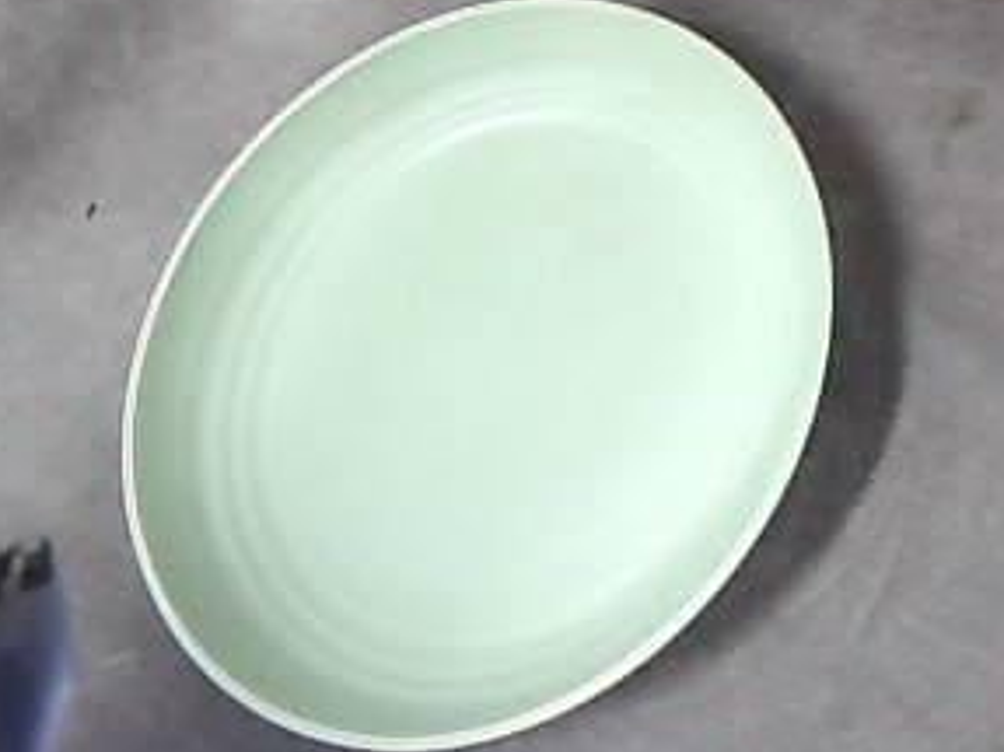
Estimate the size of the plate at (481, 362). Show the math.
True size ≈ 19.8 cm
Edge pixels: (239, 702), (716, 46)
Apparent size = √((716 - 239)² + (702 - 46)²) = 811 px
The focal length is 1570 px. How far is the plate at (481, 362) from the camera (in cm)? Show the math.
Distance from the camera = focal length · true size / apparent size = 1570 · 19.8 / 811 = 38.3 cm
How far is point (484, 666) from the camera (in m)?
0.373
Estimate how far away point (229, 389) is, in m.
0.433
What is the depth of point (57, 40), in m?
0.541
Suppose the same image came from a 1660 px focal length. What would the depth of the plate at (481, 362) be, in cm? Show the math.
Distance from the camera = focal length · true size / apparent size = 1660 · 19.8 / 811 = 40.5 cm
